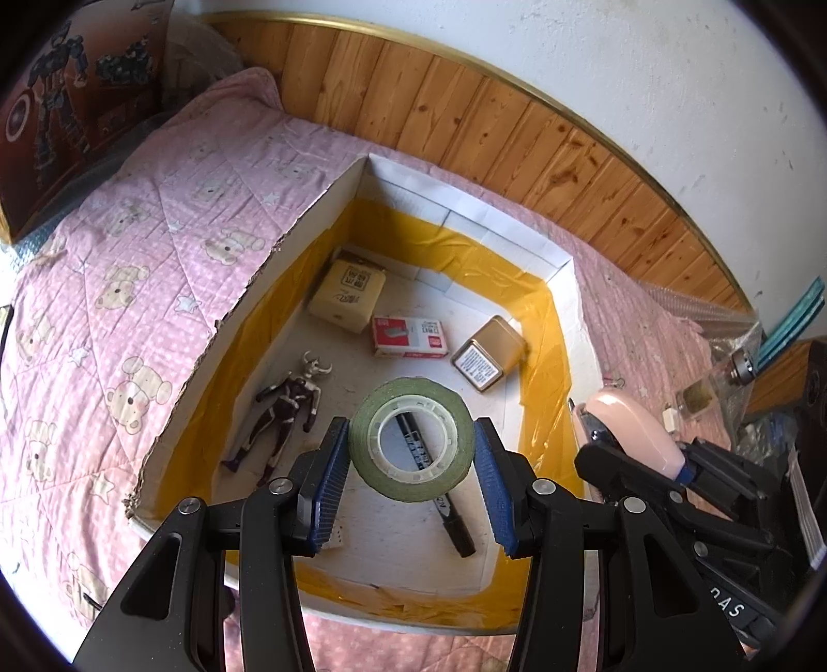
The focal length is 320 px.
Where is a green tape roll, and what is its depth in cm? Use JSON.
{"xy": [410, 440], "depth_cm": 24.3}
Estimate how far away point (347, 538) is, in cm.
19.5
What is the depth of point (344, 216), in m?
0.28
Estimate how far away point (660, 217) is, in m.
0.49
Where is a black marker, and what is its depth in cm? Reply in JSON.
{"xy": [449, 511], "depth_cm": 22.1}
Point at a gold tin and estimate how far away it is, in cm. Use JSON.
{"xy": [489, 354], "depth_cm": 27.2}
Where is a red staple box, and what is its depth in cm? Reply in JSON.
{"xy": [408, 336], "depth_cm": 28.9}
